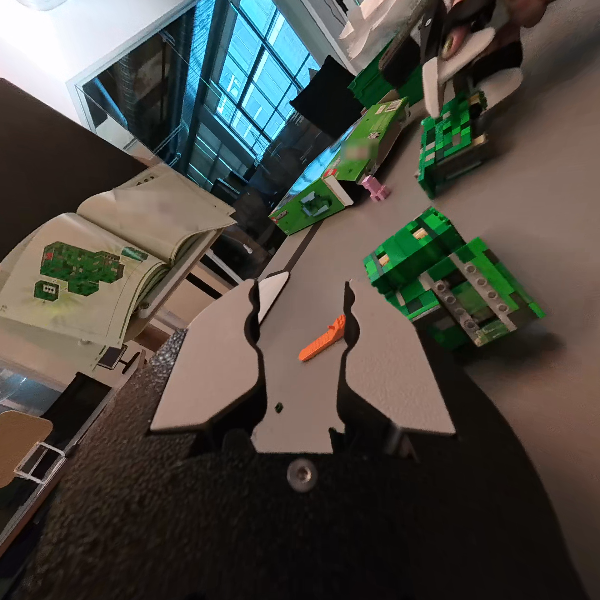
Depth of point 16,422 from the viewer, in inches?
50.8 in
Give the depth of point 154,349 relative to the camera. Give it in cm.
225.5 cm
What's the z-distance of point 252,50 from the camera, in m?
4.261 m
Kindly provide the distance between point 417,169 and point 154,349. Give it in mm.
2481 mm
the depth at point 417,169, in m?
0.363 m
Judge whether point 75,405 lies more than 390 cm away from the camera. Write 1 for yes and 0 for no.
0
